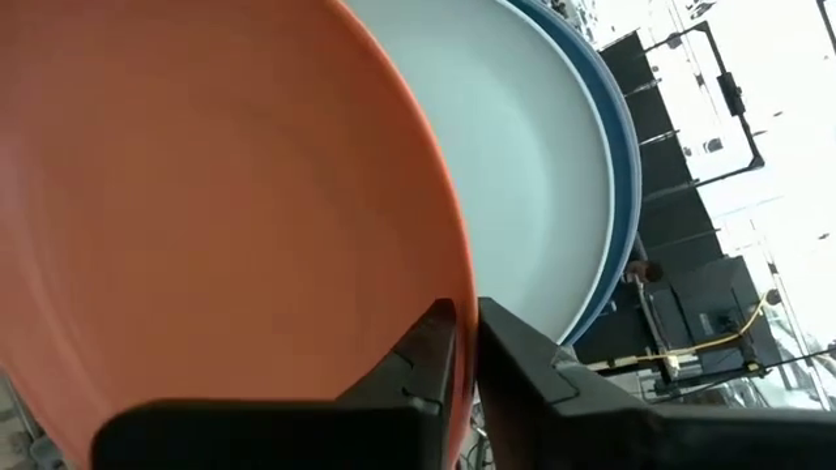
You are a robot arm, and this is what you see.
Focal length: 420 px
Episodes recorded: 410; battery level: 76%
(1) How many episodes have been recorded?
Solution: 410 episodes have been recorded.
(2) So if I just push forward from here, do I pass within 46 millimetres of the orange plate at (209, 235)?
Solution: no
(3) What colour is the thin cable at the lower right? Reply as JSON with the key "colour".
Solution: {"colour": "yellow"}
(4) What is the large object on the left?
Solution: It is an orange plate.
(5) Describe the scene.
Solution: A dark gripper is holding the rim of a plate, with more plates right behind it. In the background are black equipment, cables and a very bright white area.
